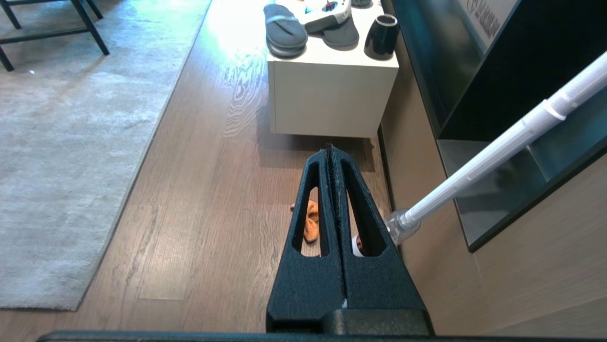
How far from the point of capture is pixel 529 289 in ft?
1.514

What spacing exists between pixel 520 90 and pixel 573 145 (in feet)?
0.503

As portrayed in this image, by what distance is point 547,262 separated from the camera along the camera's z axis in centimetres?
44.4

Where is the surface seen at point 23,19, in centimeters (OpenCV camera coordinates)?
(-148.5, -78.5, 160.6)

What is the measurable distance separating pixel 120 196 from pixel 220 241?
38.7cm

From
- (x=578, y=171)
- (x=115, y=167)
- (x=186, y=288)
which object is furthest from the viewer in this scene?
(x=115, y=167)

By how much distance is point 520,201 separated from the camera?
626 mm

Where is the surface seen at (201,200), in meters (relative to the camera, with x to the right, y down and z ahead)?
(-0.351, 0.108, 1.039)

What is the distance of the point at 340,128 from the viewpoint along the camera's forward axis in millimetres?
1076

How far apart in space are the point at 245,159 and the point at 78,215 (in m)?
0.570

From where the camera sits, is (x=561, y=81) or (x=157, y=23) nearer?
(x=561, y=81)

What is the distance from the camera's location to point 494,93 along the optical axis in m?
0.654

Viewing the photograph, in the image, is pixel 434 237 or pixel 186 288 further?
pixel 186 288

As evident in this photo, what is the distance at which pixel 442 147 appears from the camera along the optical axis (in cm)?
72.2

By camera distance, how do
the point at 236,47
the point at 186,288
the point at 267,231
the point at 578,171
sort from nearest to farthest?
the point at 578,171, the point at 186,288, the point at 267,231, the point at 236,47

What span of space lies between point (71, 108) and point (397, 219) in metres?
1.366

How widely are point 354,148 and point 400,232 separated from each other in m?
0.600

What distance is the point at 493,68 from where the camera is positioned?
0.610 metres

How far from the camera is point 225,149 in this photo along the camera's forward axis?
117.8cm

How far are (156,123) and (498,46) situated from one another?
117.3 centimetres

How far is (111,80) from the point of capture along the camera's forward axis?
1377mm

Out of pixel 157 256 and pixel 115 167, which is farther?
pixel 115 167

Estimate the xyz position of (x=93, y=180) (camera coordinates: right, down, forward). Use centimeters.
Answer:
(-74.0, 4.2, 105.8)
